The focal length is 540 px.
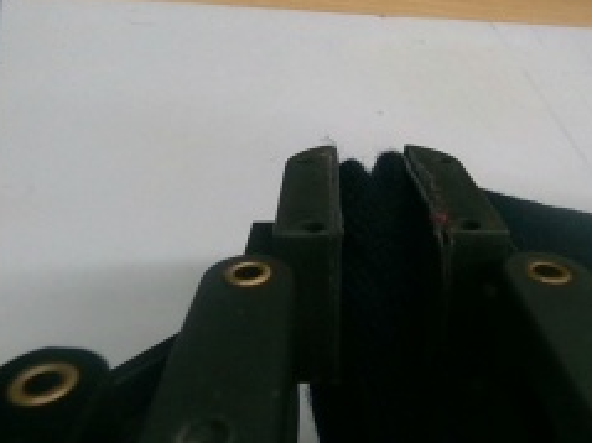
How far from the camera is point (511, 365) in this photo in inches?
2.78

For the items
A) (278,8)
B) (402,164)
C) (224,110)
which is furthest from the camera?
(278,8)

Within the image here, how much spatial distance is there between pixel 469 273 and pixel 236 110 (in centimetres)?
18.7

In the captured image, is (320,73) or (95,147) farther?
(320,73)

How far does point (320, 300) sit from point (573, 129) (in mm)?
266

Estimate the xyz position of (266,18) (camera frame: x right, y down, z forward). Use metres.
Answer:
(-0.016, -0.112, 0.299)

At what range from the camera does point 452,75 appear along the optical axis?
0.300 metres

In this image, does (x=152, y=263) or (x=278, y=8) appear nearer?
(x=152, y=263)

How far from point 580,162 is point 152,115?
219 millimetres

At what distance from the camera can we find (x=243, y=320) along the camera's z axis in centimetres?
6.8

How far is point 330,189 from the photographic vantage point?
0.098 meters

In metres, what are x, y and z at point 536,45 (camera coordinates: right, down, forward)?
(0.157, -0.115, 0.339)

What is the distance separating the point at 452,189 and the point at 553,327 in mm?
38

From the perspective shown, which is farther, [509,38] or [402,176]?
[509,38]

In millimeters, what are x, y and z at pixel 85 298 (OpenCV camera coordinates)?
(-70, 26, 186)

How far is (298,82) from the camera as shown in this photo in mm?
271

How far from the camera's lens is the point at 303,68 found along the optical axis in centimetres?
27.9

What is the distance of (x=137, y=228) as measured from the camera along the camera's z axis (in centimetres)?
20.5

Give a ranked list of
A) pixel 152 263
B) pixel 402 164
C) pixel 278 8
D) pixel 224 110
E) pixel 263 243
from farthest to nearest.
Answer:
pixel 278 8 → pixel 224 110 → pixel 152 263 → pixel 402 164 → pixel 263 243

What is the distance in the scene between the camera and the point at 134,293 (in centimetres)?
19.0

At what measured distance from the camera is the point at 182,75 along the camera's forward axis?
10.17 inches

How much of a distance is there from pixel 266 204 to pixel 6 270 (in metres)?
0.095
